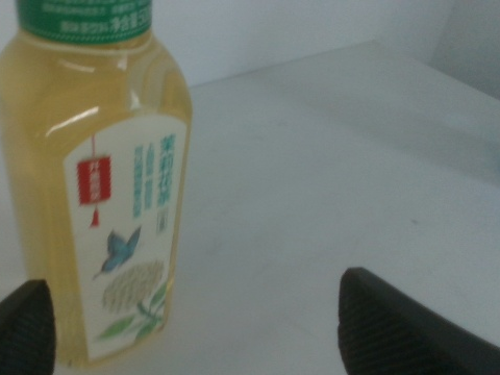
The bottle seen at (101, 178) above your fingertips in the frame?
yes
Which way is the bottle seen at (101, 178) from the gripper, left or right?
left
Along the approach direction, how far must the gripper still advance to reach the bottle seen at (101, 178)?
0.039 metres
